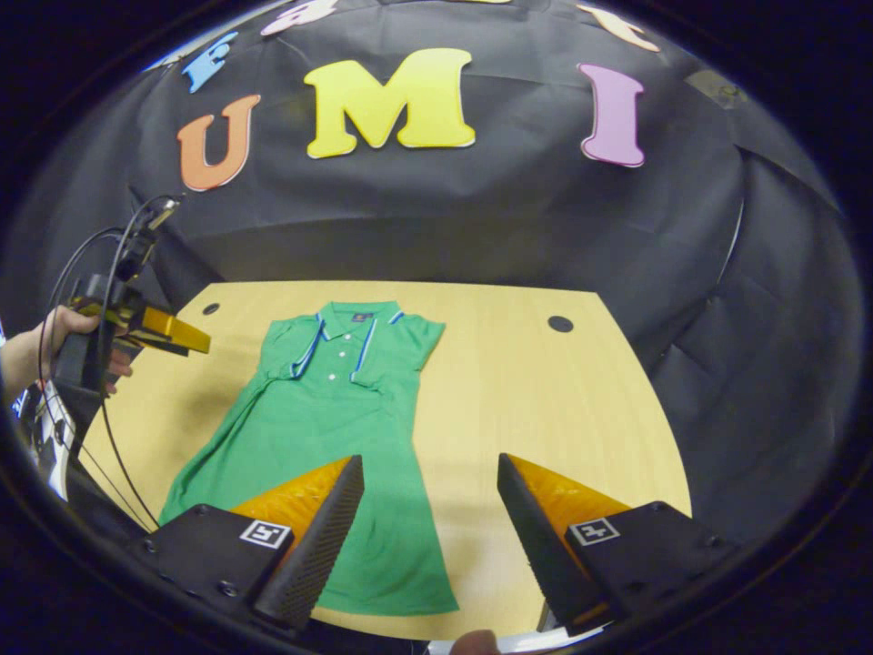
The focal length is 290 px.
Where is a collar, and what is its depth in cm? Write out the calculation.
Location: (337, 326)
Opposite edges: (322, 323), (397, 303)
Span in the image = sqrt((397 - 322)**2 + (323 - 303)**2) = 78 px
Real span ~ 16.1 cm
Depth = focal length * real span / span in the image = 290 * 16.1 / 78 = 59.9 cm
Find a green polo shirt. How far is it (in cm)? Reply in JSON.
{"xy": [322, 410], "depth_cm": 38.7}
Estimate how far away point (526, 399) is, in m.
0.396
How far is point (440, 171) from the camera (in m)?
0.497
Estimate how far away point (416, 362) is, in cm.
45.8
